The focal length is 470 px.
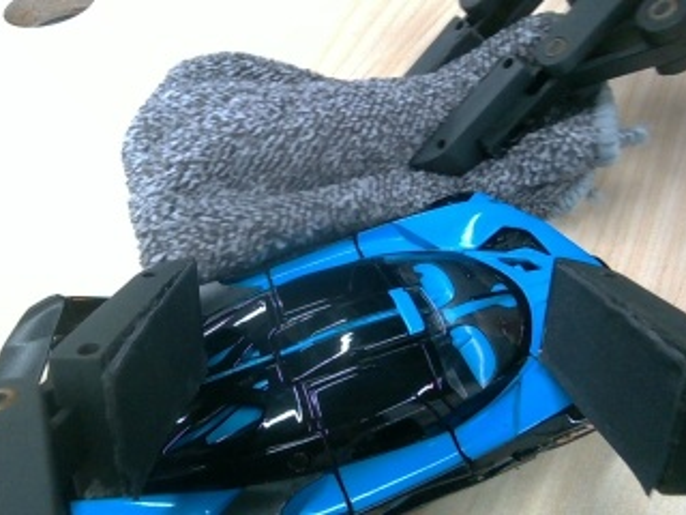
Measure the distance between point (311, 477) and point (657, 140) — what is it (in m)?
0.178

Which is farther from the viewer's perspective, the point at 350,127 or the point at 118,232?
the point at 118,232

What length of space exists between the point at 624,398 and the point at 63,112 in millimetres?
224

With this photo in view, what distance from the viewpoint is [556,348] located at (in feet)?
0.291

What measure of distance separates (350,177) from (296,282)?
0.118 feet

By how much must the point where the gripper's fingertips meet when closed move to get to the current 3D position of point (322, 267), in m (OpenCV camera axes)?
(-0.011, -0.005, 0.008)

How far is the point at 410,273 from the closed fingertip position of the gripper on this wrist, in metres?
0.013

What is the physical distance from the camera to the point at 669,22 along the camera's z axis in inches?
4.21

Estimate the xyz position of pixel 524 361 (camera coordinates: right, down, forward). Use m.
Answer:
(0.041, 0.024, 0.107)

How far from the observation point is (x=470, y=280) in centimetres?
11.9

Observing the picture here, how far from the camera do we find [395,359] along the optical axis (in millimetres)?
97

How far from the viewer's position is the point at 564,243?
0.123 m

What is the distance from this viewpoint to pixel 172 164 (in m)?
0.123

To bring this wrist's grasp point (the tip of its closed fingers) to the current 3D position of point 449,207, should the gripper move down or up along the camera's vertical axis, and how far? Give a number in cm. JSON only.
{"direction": "up", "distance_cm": 2.2}

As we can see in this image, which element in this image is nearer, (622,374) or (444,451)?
(622,374)

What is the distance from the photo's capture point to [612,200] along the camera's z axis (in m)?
0.164

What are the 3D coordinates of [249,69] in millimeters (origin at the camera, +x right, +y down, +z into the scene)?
(-29, -58, 143)

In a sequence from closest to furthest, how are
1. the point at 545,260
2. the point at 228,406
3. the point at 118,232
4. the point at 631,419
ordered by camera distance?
the point at 631,419
the point at 228,406
the point at 545,260
the point at 118,232

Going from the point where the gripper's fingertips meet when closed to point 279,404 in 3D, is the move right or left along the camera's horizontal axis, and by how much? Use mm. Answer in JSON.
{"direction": "left", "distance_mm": 19}

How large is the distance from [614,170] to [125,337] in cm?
17.4

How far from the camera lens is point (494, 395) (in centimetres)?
10.3

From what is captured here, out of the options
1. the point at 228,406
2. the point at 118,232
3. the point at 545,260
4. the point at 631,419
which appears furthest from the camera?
the point at 118,232

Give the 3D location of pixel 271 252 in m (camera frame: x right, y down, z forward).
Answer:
(-0.019, -0.001, 0.122)

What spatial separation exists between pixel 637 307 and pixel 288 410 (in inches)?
2.50

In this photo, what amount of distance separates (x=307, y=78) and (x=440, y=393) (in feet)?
0.336

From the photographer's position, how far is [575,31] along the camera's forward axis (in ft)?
0.384
